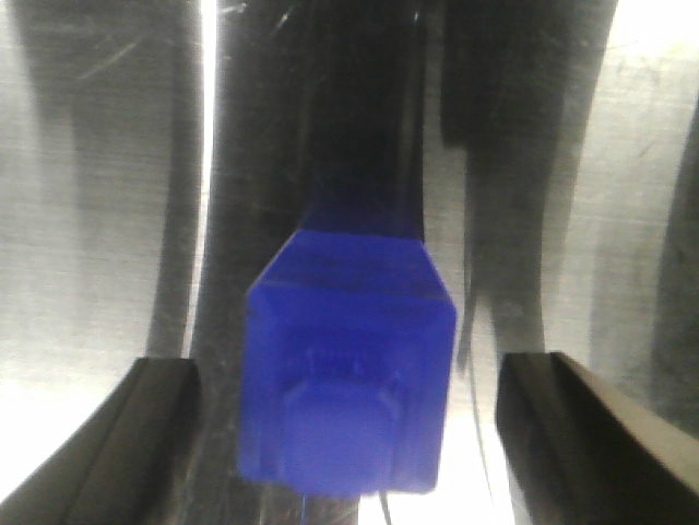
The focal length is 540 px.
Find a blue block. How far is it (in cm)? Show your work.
Location: (353, 316)
Edges: (245, 356), (448, 374)
Size in pixels = √((448 - 245)² + (374 - 356)²) = 204 px
Actual size ≈ 4.2 cm
Depth = focal length · actual size / size in pixels = 540 · 4.2 / 204 = 11.1 cm
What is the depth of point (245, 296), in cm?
17.5
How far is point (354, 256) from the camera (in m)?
0.146
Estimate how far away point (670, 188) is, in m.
0.168
